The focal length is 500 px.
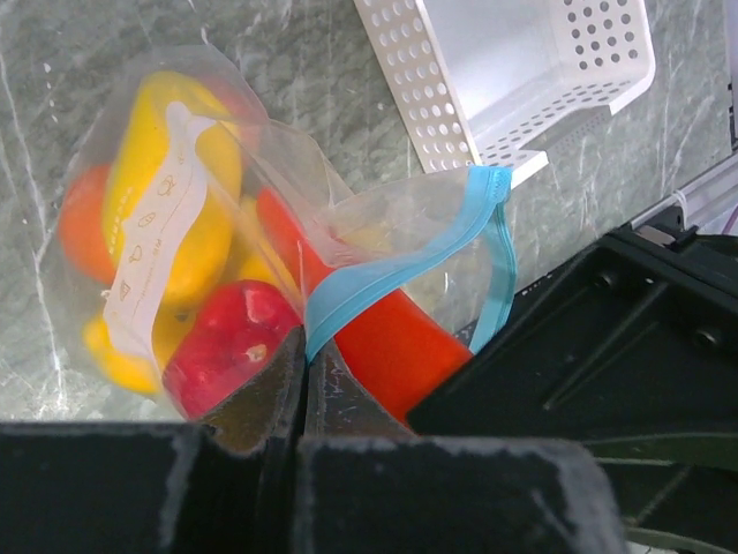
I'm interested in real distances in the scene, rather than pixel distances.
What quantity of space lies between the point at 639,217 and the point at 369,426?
2.036 ft

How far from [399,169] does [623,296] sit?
307 mm

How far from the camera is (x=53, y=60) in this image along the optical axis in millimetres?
291

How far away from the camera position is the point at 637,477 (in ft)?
0.529

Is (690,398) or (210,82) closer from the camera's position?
(690,398)

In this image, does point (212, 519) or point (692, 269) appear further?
point (692, 269)

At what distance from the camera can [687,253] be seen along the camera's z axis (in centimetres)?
14.2

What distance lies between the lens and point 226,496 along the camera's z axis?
43 millimetres

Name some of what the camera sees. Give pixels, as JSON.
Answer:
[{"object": "teal-blue zipper", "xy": [389, 271]}]

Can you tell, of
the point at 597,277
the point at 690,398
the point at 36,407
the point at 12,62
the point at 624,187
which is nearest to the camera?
the point at 690,398

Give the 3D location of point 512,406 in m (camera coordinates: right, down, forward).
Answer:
(0.035, 0.031, 0.123)

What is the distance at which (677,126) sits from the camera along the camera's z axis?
23.97 inches

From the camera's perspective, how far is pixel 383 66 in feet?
1.302

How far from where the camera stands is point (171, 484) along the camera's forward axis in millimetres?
31

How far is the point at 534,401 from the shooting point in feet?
0.406

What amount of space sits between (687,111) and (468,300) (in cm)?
37.5

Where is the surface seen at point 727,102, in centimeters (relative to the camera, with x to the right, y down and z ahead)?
(44.8, -21.9, 65.3)

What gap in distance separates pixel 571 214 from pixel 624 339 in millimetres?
447
